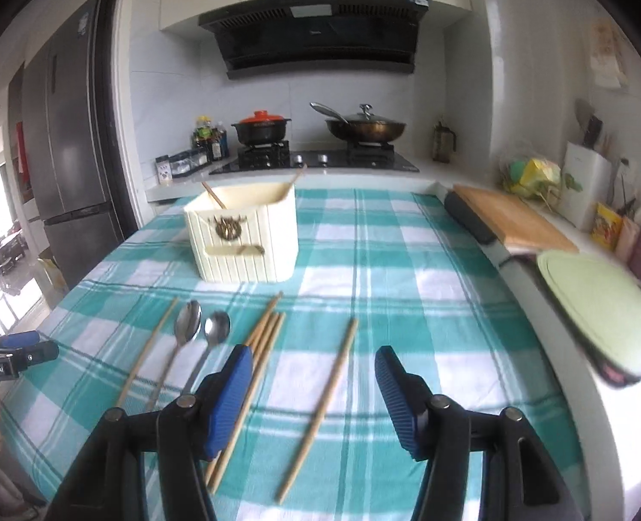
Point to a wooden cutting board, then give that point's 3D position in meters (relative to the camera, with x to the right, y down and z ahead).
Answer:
[512, 223], at (0.375, -0.079, 0.412)

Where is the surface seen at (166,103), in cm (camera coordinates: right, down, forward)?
(-66.3, -70.9, 85.8)

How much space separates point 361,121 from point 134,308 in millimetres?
865

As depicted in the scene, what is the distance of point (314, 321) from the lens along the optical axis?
0.33 m

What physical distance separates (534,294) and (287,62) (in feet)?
4.18

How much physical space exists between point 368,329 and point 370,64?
1.19m

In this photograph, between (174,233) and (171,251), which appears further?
(174,233)

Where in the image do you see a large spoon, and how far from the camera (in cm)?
(186, 326), 30.2 cm

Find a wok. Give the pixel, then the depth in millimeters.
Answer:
(366,127), 841 millimeters

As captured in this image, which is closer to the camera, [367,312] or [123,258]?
[367,312]

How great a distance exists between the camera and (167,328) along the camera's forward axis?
316 mm

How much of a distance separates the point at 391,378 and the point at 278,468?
0.17m

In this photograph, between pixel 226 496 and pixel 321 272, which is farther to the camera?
pixel 321 272

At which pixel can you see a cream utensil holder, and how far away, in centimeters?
(244, 236), 36.1 centimeters

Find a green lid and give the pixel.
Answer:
(600,304)

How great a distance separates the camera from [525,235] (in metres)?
0.37

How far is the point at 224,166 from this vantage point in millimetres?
1004

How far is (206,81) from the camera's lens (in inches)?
43.08

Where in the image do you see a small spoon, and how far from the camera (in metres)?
[214, 334], 0.298 metres

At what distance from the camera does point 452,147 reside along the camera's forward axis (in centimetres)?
103.9

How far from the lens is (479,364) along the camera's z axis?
25.2 cm

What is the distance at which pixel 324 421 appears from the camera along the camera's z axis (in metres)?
0.21

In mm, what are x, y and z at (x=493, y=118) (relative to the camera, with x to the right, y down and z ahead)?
(598, -501, 668)
